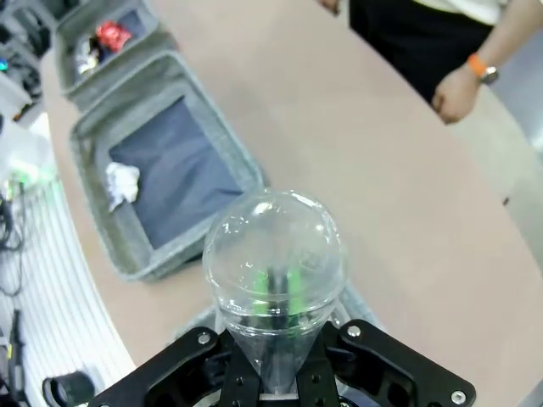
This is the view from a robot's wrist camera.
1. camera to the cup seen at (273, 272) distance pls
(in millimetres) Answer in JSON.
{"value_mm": 89}
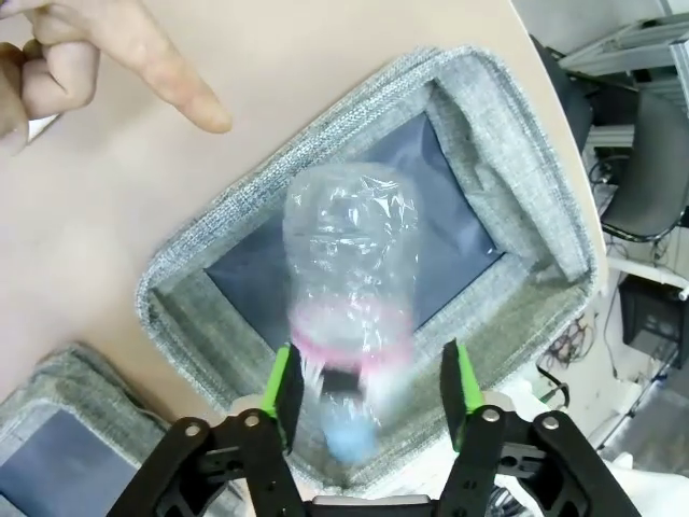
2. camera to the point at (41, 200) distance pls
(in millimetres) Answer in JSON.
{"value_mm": 222}
